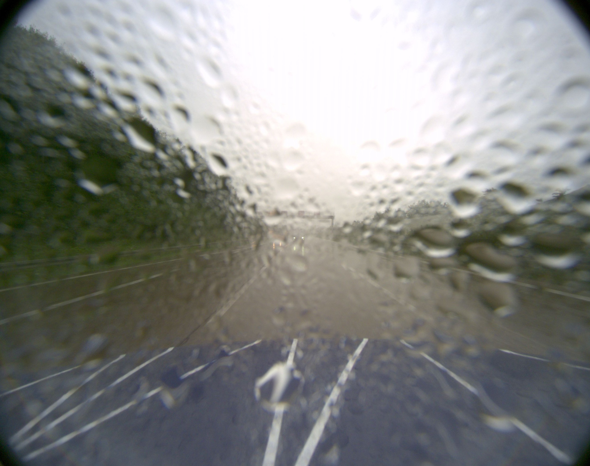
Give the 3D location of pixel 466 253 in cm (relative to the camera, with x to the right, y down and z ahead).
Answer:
(742, 79, 902)

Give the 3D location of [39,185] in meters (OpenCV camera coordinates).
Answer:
(-16.61, -3.24, 13.44)

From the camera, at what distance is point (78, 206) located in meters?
14.7

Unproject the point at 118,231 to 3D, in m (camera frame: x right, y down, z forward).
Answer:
(-14.18, -0.29, 16.53)

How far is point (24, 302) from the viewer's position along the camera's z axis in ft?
18.2

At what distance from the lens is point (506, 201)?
1221 inches

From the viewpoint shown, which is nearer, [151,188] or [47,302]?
[47,302]

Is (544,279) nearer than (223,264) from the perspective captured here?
Yes

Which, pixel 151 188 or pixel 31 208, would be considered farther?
pixel 151 188

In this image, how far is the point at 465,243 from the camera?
9453mm

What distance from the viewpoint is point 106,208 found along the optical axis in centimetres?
1690

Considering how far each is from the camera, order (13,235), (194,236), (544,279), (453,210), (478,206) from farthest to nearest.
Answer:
(453,210), (478,206), (194,236), (13,235), (544,279)

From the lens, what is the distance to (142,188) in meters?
28.6

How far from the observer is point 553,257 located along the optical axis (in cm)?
632

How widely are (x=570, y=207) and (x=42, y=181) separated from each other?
4841 centimetres

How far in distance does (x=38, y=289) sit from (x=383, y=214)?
76.9 metres

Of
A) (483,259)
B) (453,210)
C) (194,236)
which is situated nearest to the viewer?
(483,259)

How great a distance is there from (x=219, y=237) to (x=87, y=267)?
86.1ft

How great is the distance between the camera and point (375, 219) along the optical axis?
79.3m

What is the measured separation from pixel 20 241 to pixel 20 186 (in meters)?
3.00

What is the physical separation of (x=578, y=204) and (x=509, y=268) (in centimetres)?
3076

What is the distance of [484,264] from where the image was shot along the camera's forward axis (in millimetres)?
8235

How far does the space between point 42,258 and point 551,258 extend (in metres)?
21.9
